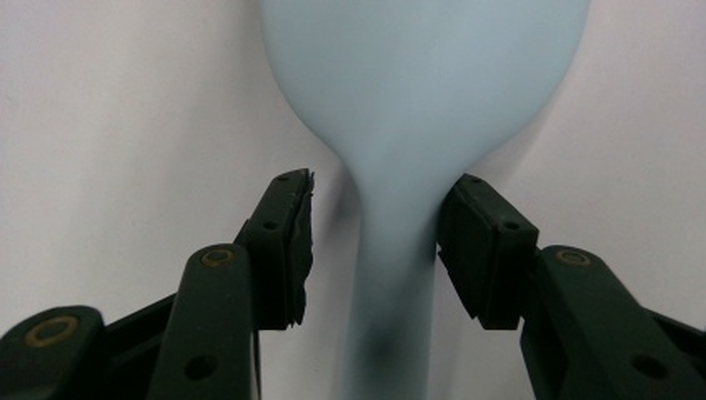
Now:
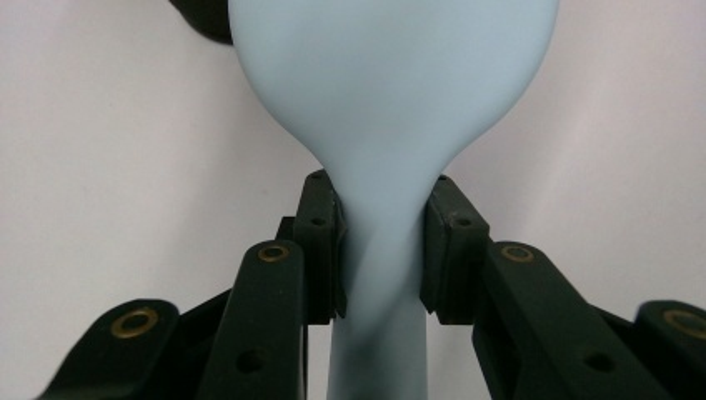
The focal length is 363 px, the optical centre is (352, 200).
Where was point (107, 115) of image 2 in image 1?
out of view
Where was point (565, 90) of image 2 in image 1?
out of view
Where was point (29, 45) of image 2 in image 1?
out of view
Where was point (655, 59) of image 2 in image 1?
out of view
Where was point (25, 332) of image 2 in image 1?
out of view
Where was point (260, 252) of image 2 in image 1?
on the gripper
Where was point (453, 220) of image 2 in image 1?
on the gripper
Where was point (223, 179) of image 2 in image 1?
[233, 78]
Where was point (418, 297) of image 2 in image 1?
on the gripper
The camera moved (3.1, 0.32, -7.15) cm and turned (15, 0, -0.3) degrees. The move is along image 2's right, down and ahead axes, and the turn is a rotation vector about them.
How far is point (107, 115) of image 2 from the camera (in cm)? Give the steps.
Match in image 1: out of view, so can't triangulate
Depth: about 20.4 cm
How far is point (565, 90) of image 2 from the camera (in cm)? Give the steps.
Match in image 1: out of view, so can't triangulate
Depth: about 18.3 cm
